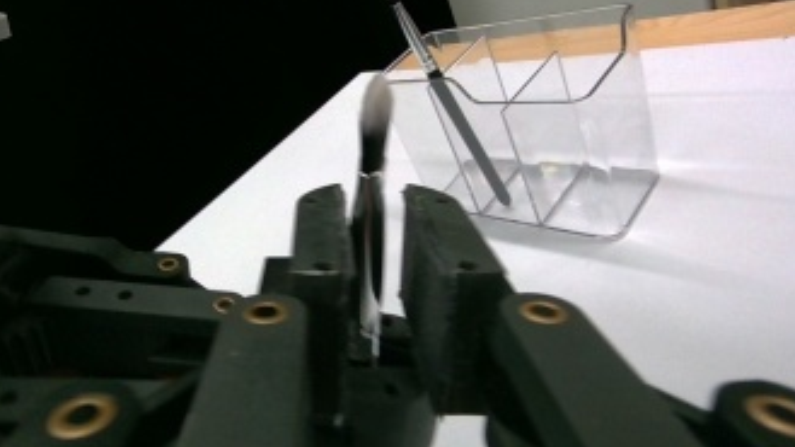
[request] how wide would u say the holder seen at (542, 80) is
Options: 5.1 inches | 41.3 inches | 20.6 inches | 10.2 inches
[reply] 5.1 inches
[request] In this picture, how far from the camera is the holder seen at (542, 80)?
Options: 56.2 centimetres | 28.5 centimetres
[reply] 28.5 centimetres
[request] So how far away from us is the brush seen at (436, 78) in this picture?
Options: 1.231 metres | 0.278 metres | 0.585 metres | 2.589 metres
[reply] 0.278 metres
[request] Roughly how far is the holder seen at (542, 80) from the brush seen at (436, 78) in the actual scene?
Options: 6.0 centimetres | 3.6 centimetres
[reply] 6.0 centimetres
